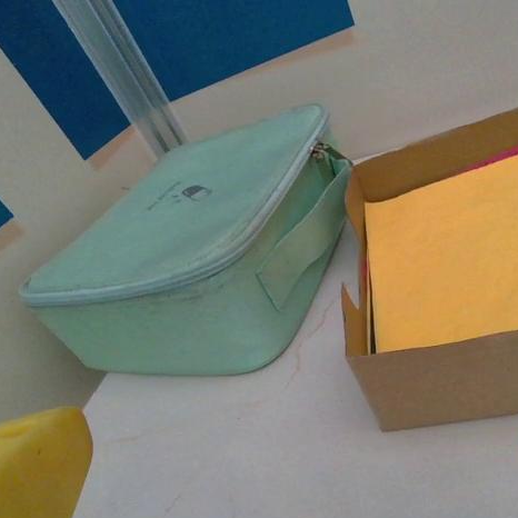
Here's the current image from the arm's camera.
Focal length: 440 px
the mint zip case seen at x=181, y=261 L/R of the gripper = left
forward gap from the gripper tips along the tool axis to the mint zip case seen at x=181, y=261 (m) = 0.171
